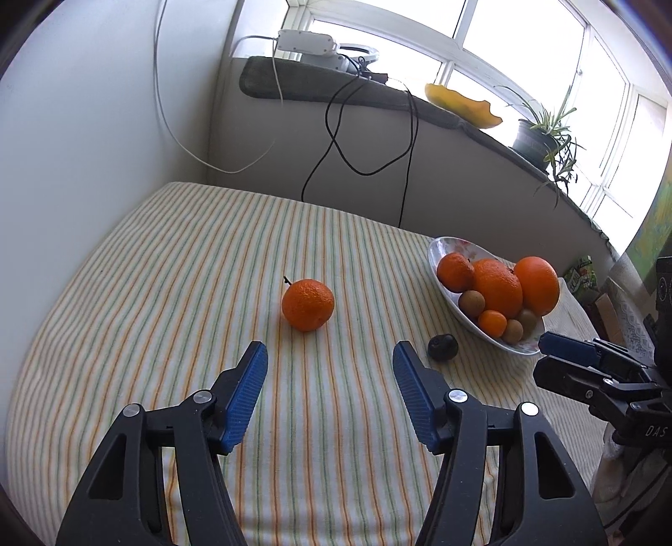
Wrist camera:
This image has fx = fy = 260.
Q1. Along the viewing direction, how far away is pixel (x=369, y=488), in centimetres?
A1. 10.9 centimetres.

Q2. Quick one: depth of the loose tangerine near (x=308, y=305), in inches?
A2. 6.6 inches.

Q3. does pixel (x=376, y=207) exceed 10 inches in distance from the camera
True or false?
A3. True.

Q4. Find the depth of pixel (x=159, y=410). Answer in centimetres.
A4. 6.3 centimetres.

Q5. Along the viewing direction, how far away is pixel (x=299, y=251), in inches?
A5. 9.7 inches.

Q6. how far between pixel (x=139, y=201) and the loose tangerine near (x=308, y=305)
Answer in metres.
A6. 0.254 metres.

